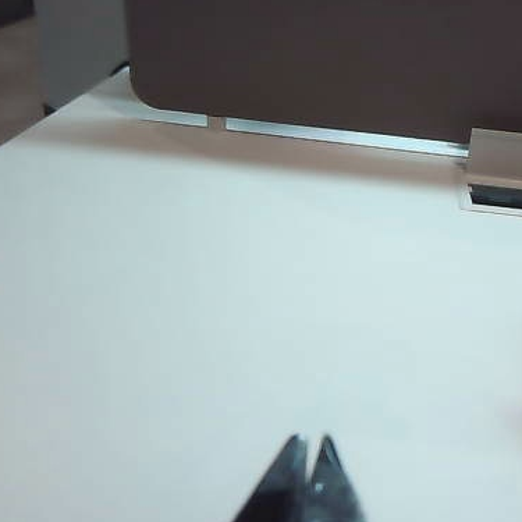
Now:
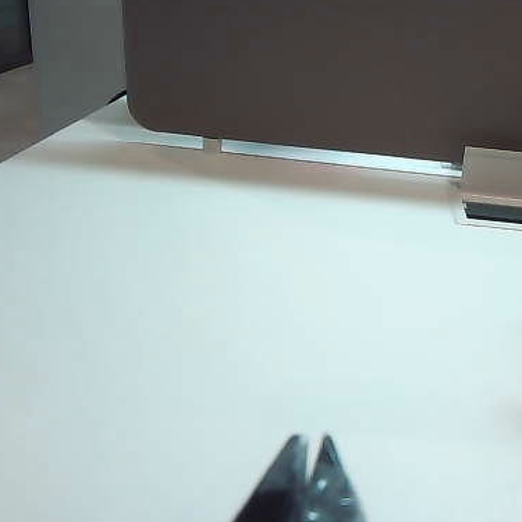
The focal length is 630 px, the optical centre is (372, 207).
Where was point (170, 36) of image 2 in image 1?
[172, 12]
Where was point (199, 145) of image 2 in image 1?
[203, 123]
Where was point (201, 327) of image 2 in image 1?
[206, 324]
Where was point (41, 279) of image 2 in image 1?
[47, 271]
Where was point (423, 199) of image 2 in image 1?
[429, 182]
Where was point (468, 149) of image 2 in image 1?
[474, 131]
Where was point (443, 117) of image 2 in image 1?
[450, 97]
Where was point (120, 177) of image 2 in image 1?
[124, 158]
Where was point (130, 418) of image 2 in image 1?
[137, 421]
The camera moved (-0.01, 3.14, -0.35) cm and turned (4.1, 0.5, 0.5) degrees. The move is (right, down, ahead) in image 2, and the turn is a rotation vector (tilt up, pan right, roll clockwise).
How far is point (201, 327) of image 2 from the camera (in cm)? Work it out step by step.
In image 1: (206, 324)
Lens distortion: small
Without the rotation = (206, 324) rotated by (-4.1, -0.5, -0.5) degrees = (199, 373)
Parallax in y = 373 - 327 = 46 px
Pixels from centre = 373 - 207 = 166 px
Depth = (focal length * move down - pixels from centre * move ahead) / parallax = (630 * 3.14 - 166 * (-0.35)) / 46 = (1978.2 - (-58.1)) / 46 = 2036.3 / 46 = 44.3 cm
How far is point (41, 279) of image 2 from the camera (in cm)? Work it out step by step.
In image 1: (47, 271)
Lens distortion: small
Without the rotation = (47, 271) rotated by (-4.1, -0.5, -0.5) degrees = (37, 320)
Parallax in y = 320 - 279 = 41 px
Pixels from centre = 320 - 207 = 113 px
Depth = (focal length * move down - pixels from centre * move ahead) / parallax = (630 * 3.14 - 113 * (-0.35)) / 41 = (1978.2 - (-39.55)) / 41 = 2017.75 / 41 = 49.2 cm
